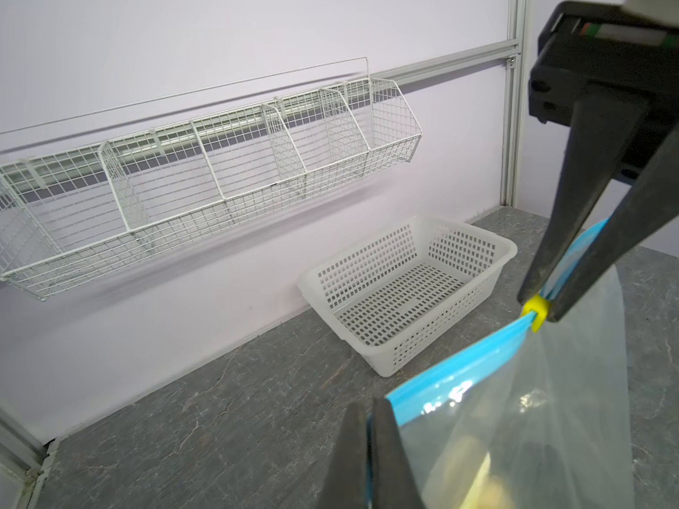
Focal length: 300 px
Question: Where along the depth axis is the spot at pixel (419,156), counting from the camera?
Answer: approx. 72cm

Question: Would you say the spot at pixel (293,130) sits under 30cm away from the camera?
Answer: no

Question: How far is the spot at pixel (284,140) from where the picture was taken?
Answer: approx. 55cm

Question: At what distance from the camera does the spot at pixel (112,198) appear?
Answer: approx. 48cm

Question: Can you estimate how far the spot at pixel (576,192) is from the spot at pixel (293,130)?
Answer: approx. 52cm

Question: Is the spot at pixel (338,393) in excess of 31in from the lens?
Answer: no

